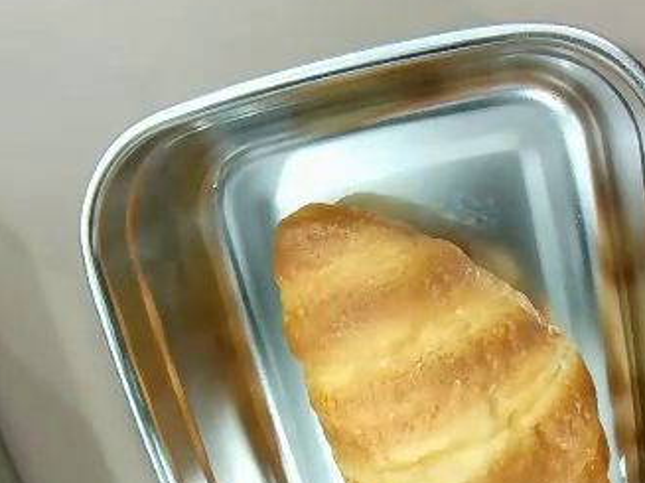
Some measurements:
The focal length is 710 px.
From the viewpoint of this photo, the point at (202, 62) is 197 mm away.
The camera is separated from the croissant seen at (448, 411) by 154 mm.
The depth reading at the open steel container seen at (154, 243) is 171 mm.
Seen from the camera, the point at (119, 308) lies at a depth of 158 mm.
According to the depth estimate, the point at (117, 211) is 157 mm from the camera.
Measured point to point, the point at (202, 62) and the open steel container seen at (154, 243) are 57 mm apart.
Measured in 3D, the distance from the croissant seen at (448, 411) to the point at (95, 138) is 131 mm.
